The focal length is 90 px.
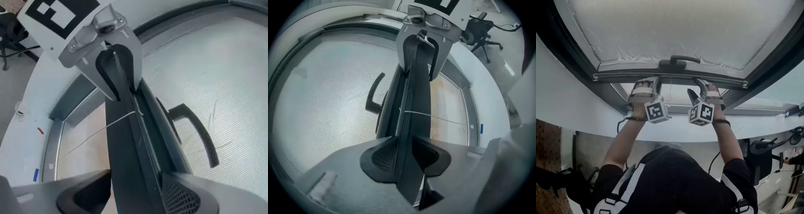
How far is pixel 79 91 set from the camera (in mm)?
550

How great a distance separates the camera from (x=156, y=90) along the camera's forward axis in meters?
0.277

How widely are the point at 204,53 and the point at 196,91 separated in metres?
0.170

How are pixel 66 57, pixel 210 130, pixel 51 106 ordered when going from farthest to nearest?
pixel 51 106 > pixel 210 130 > pixel 66 57

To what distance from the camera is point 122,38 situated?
0.412 ft

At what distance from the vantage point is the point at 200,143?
144mm

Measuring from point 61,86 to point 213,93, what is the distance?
28.82 inches

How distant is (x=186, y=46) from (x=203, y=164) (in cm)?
40.7

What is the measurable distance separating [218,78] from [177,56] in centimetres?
17.1

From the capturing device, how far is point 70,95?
0.560m

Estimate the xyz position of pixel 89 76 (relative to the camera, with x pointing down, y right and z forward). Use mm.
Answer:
(-50, -68, 142)

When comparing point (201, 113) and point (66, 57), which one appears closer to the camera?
point (66, 57)

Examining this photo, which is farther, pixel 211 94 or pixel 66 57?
pixel 211 94

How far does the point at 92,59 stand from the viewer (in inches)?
5.03

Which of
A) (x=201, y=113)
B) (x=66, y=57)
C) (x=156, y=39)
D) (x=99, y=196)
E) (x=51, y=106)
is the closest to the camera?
(x=99, y=196)

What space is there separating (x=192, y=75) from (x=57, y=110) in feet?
2.688

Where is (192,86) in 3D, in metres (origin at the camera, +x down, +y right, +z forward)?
(-0.058, 0.148, 0.223)

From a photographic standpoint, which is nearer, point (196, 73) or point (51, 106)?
point (196, 73)

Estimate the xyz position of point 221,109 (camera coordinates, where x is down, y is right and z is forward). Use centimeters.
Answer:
(-0.2, 18.1, 15.6)

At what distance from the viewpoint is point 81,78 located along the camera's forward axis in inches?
19.96

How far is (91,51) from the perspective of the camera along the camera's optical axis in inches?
4.74

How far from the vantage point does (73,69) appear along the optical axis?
0.485 m

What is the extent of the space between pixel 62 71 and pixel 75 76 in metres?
0.085
